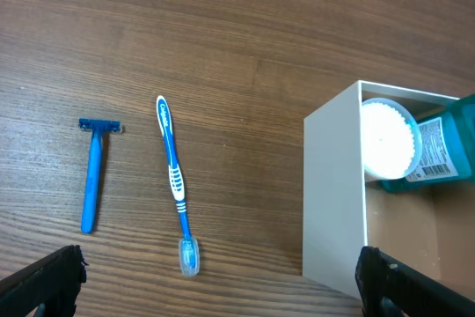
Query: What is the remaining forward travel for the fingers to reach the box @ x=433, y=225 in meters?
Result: 0.212 metres more.
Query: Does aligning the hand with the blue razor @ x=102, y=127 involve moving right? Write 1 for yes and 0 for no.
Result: 0
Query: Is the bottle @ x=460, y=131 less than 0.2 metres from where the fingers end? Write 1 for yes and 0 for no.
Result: 0
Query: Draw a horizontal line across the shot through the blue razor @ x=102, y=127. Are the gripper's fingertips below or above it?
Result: In the shot, the gripper's fingertips are below the blue razor @ x=102, y=127.
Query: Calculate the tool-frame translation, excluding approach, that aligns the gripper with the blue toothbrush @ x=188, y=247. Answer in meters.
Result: Move 0.031 metres left and 0.125 metres down.
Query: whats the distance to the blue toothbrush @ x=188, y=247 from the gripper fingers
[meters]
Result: roughly 0.190 metres
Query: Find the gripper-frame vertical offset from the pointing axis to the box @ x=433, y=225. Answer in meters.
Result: Move the gripper 0.159 metres down.
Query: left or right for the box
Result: Right, judging by the image.
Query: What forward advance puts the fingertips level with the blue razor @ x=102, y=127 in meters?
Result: 0.203 metres along the approach axis.
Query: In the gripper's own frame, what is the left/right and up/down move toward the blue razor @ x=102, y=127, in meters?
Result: Go 0.120 metres left and 0.025 metres down.
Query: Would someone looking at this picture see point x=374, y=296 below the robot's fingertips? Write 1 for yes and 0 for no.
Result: 1.
